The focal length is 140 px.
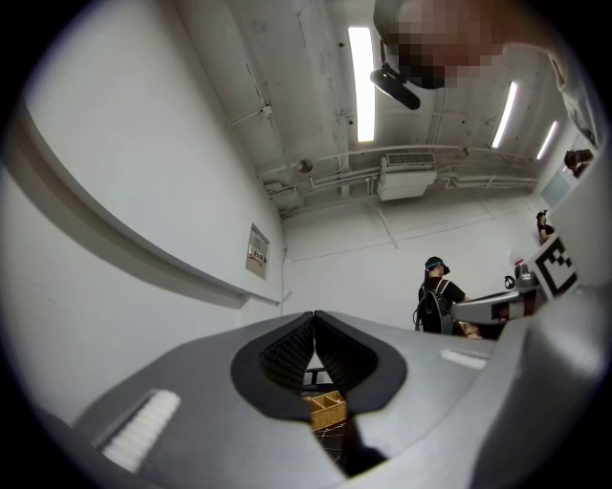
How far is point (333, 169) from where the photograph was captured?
2.11 m

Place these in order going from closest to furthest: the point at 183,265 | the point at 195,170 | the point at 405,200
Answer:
the point at 183,265 → the point at 195,170 → the point at 405,200

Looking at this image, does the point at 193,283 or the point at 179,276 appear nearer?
the point at 179,276

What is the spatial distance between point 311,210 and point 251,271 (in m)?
1.65

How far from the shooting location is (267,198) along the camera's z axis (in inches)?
81.83

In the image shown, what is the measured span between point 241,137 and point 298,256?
6.027 feet

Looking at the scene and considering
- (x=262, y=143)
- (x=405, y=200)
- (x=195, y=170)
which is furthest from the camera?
(x=405, y=200)

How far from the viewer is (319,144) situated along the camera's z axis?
1.80 meters

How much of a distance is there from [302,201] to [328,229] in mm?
686

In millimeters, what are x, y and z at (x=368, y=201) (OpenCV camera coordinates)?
(1122, -727, 2465)

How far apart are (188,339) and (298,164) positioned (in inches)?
77.00

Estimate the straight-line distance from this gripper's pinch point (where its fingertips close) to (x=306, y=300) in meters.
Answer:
1.91

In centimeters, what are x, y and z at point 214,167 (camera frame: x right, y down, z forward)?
(-76.6, -61.3, 98.9)

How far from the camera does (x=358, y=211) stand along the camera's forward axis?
240.9cm

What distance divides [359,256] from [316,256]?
62.5 cm

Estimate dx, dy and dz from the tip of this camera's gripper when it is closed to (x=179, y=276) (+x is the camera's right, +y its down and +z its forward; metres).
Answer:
(-0.813, 0.168, 0.603)

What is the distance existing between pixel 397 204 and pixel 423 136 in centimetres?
131.2

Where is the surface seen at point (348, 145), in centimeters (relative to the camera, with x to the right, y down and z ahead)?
(62.4, -145.9, 189.9)

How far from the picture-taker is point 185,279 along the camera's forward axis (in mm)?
751

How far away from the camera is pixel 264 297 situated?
4.785 ft

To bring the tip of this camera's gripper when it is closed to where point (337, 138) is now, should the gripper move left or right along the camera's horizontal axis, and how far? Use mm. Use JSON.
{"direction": "right", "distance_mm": 379}

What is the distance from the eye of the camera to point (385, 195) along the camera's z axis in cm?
208.9

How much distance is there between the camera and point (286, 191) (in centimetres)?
215.4

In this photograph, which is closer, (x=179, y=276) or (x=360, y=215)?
(x=179, y=276)

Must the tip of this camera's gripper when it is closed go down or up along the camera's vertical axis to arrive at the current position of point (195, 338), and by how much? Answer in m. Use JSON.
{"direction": "down", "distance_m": 0.583}

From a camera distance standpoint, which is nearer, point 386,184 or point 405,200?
point 386,184

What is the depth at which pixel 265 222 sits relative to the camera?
6.124 feet
